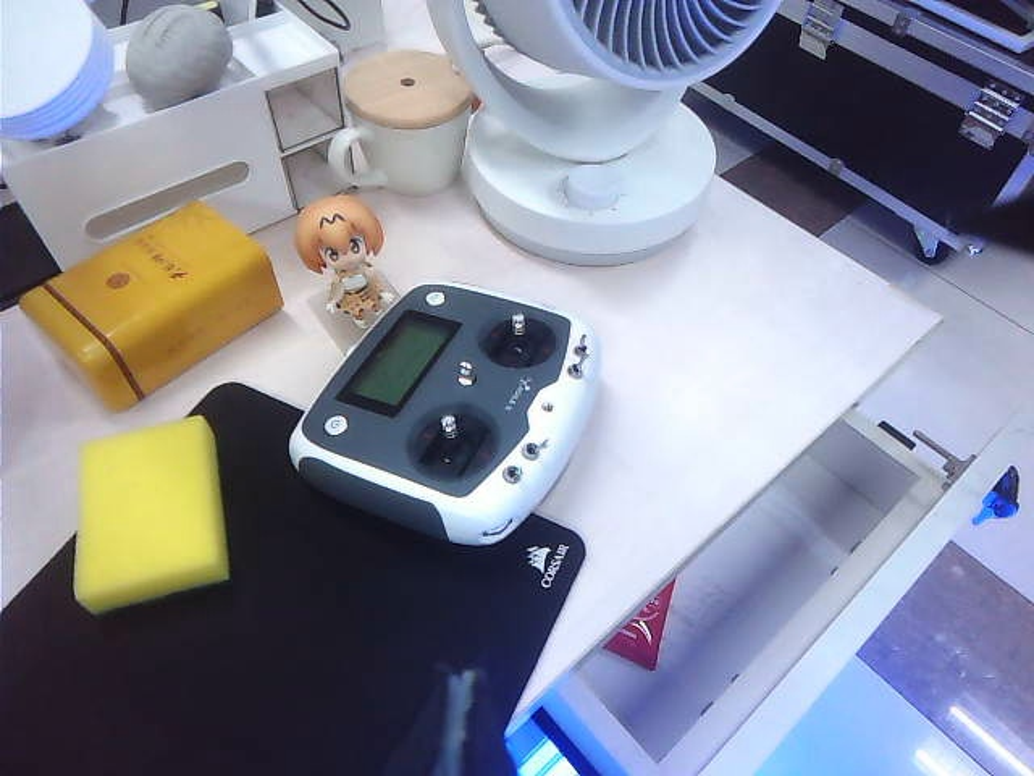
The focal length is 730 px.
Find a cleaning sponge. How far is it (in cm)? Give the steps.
Position in the image: (151, 508)
Opposite edges: (133, 430), (155, 599)
Size in the image = √((155 − 133)² + (599 − 430)²) = 170 px
True size ≈ 10.1 cm
Distance from the camera = focal length × true size / size in the image = 730 × 10.1 / 170 = 43.4 cm
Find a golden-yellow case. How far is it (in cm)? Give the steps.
Position in the image: (154, 299)
Opposite edges: (67, 358), (251, 238)
Size in the image = √((251 − 67)² + (358 − 238)²) = 220 px
True size ≈ 13.5 cm
Distance from the camera = focal length × true size / size in the image = 730 × 13.5 / 220 = 44.8 cm
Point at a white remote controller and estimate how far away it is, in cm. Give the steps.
Position in the image: (445, 406)
Opposite edges: (342, 362), (572, 453)
Size in the image = √((572 − 342)² + (453 − 362)²) = 247 px
True size ≈ 15.7 cm
Distance from the camera = focal length × true size / size in the image = 730 × 15.7 / 247 = 46.4 cm
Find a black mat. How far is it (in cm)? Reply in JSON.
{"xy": [306, 649], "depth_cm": 39.5}
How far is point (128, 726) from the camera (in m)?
0.367
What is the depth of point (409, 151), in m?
0.589
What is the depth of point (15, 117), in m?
0.422
